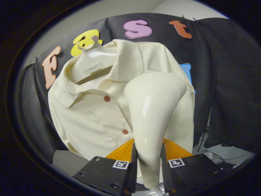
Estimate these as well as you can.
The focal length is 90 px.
| the glossy cream garment steamer seen at (x=151, y=109) depth (from camera) | 10 centimetres. |
| nearer of the surface at (x=194, y=61) and the surface at (x=144, y=154) | The surface at (x=144, y=154). |
| est. distance the glossy cream garment steamer seen at (x=151, y=109) to the surface at (x=192, y=72) | 58 centimetres. |
| the surface at (x=207, y=88) distance to camera | 48 centimetres. |
| distance between the surface at (x=211, y=96) and the surface at (x=194, y=61) | 36 centimetres. |
| the surface at (x=211, y=96) camera depth | 50 centimetres. |
| camera depth of the surface at (x=192, y=72) | 47 centimetres. |
